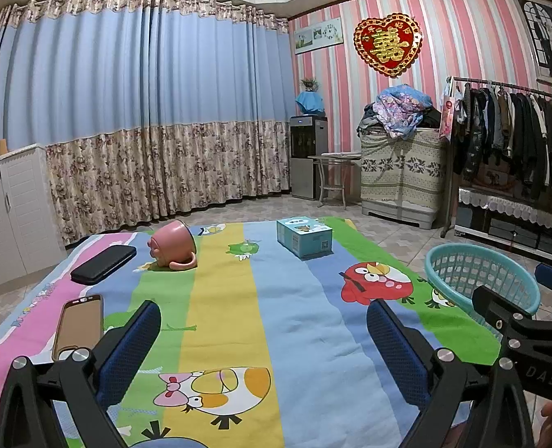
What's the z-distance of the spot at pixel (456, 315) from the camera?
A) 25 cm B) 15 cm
A) 25 cm
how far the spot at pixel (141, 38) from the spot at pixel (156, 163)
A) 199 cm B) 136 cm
B) 136 cm
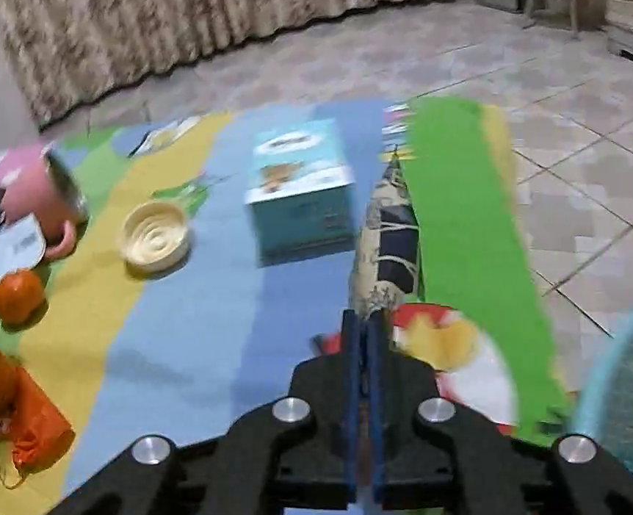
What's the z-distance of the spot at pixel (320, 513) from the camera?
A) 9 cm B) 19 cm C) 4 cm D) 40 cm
B) 19 cm
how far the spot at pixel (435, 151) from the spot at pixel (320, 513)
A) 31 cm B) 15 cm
A) 31 cm
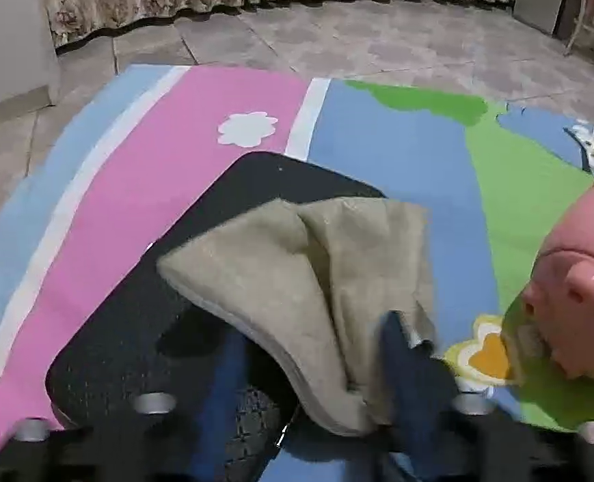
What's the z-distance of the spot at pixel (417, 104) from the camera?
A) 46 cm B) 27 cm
B) 27 cm
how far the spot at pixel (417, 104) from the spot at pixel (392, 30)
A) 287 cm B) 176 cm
B) 176 cm
